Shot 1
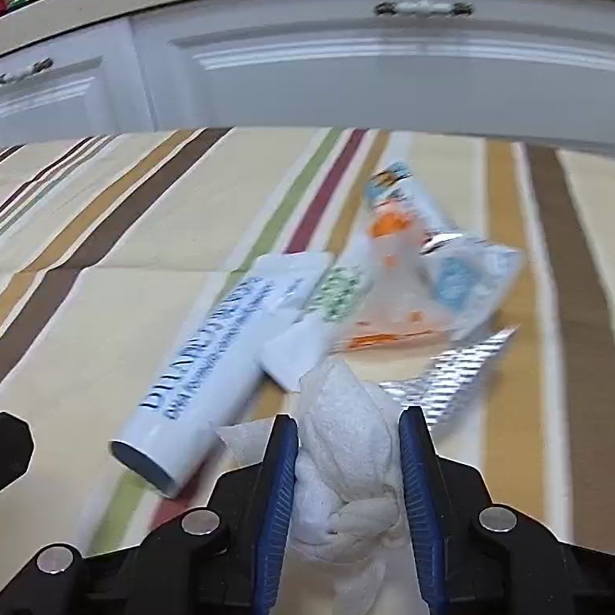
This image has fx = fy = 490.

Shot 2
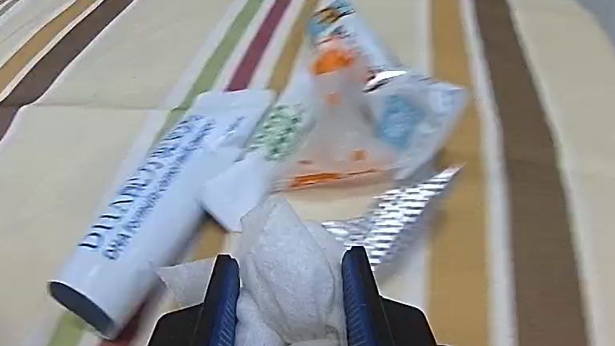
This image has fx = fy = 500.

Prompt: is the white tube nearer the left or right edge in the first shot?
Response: left

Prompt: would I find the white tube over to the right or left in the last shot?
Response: left

